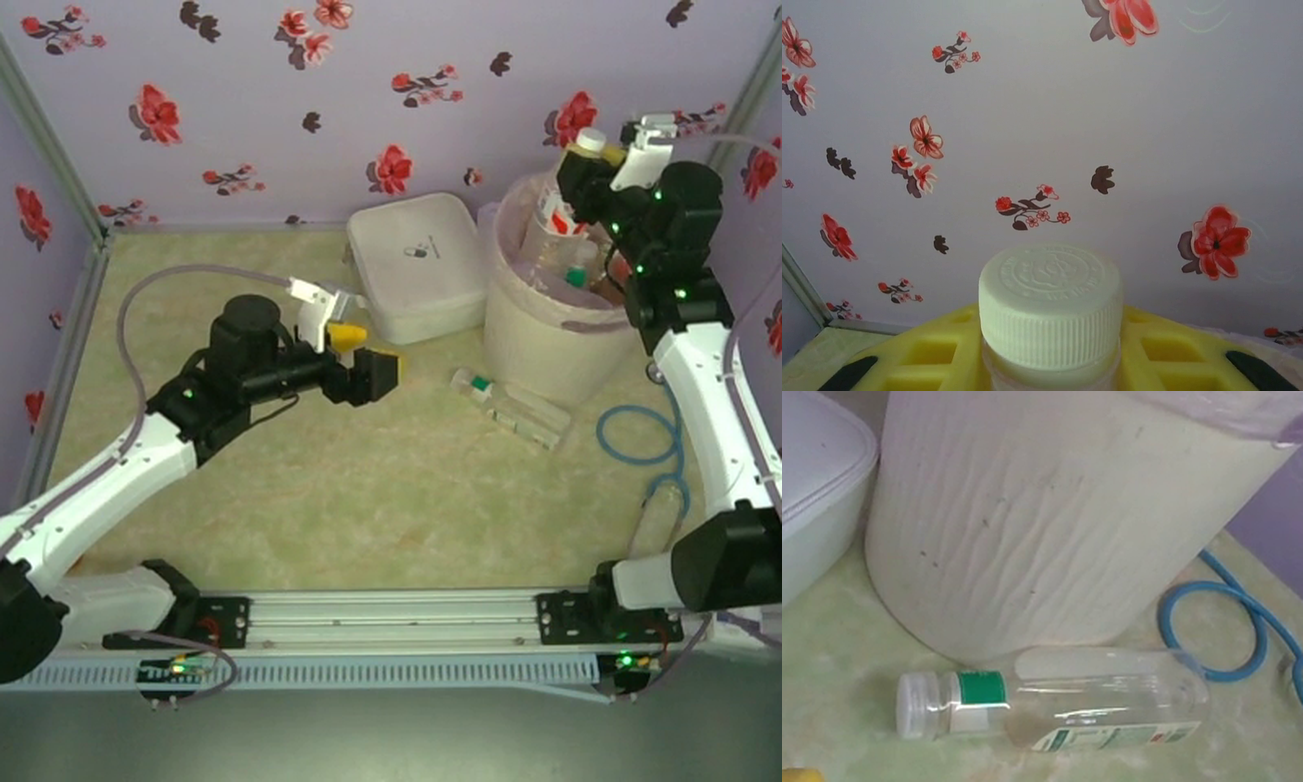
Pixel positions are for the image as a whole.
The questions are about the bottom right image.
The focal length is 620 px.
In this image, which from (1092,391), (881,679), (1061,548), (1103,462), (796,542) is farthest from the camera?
(881,679)

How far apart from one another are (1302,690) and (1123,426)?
369mm

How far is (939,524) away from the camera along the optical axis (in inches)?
14.21

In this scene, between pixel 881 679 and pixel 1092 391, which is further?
pixel 881 679

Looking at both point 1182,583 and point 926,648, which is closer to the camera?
point 926,648

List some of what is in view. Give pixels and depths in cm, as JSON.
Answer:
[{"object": "blue-tubed stethoscope", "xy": [1262, 644], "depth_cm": 57.1}]

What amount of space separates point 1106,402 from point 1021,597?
0.474 ft

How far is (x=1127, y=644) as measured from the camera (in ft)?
1.68

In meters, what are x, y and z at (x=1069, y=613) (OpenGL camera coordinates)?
(0.018, -0.017, -0.387)

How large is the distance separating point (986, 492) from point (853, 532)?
0.16 metres

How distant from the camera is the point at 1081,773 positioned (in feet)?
1.39

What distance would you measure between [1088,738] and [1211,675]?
0.596 ft

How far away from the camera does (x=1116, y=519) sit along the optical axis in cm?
31.6

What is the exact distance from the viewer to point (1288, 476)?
0.69 m

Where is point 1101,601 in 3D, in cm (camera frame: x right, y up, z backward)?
(3.7, -1.0, -38.3)

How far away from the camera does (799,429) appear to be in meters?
0.40

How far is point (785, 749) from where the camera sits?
0.36 meters

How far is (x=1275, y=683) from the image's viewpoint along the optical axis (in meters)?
0.55
